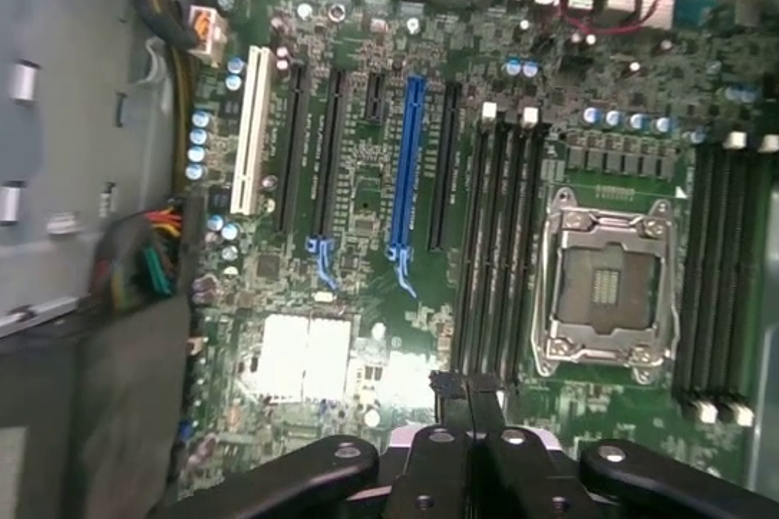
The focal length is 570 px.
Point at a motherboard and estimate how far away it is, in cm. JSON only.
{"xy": [442, 189], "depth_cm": 30.4}
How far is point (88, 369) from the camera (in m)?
0.187
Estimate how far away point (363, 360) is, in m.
0.301
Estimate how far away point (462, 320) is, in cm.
30.4
